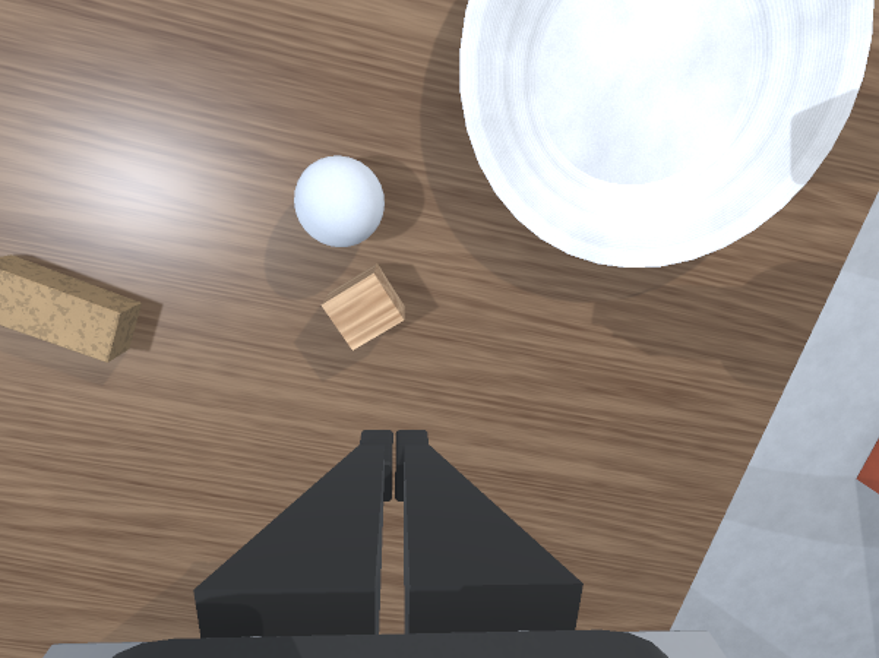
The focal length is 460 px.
wrist-cam end effector alignment to the plate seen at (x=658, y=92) (cm; use signs: + is right and up) ... [13.2, 10.4]
the box seen at (x=53, y=307) vs the ball gripper proximity ... ball
TCP correction for the block seen at (x=364, y=307) (cm; count right and up as positive) ... [-1.6, 0.2]
forward distance from the jaw tips along the tool axis to the block seen at (x=364, y=307) (cm) ... 11.6
hand lateral shift for the surface at (x=854, y=44) (cm; count right as positive) ... 20.9
the surface at (x=477, y=337) from gripper fingertips (cm) ... 15.1
